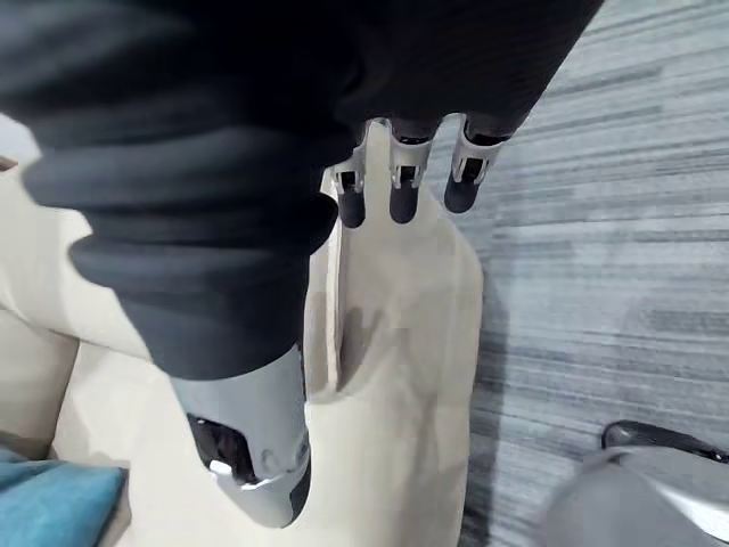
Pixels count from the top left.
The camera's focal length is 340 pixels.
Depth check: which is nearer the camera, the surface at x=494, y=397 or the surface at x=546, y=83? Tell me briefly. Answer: The surface at x=546, y=83, by the look of it.
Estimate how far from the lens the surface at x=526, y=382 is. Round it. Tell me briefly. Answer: 54cm.
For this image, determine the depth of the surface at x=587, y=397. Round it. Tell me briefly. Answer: 50cm or so.
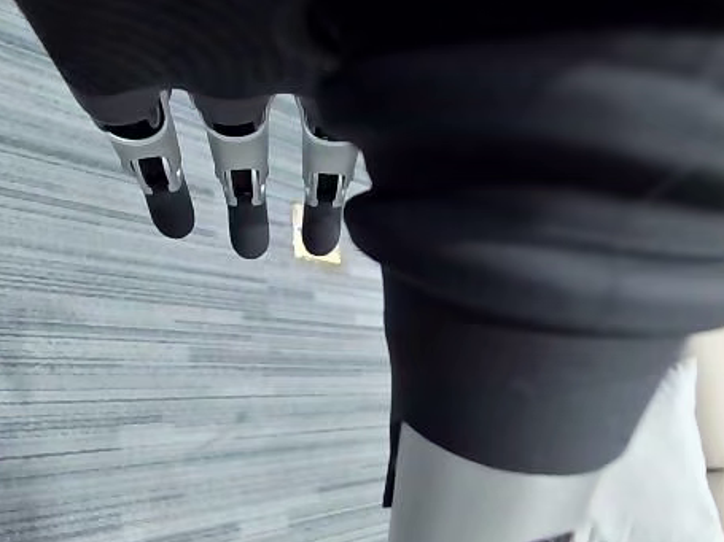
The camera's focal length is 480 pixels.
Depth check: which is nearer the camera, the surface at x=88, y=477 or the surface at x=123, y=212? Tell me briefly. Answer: The surface at x=88, y=477, by the look of it.
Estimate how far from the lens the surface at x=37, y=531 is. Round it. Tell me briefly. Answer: 47cm.
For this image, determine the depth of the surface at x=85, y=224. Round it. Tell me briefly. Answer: 58cm or so.
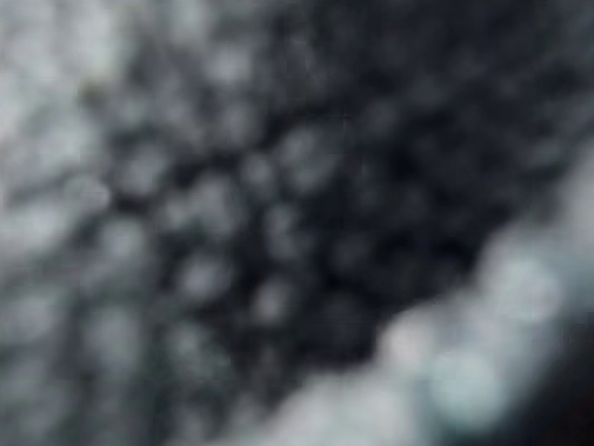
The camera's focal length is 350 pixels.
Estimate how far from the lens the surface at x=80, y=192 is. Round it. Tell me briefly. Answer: 5cm.
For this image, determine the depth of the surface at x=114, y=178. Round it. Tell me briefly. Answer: 5cm or so.
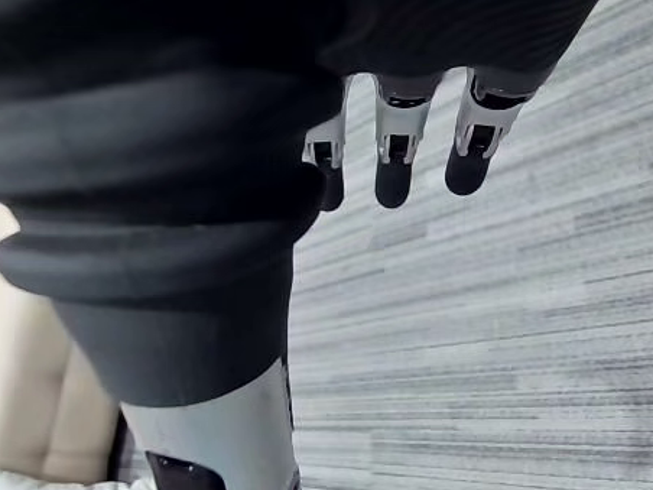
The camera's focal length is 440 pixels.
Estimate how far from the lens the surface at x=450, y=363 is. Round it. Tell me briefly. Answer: 66cm.
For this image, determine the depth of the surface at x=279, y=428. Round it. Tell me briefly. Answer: 7cm or so.
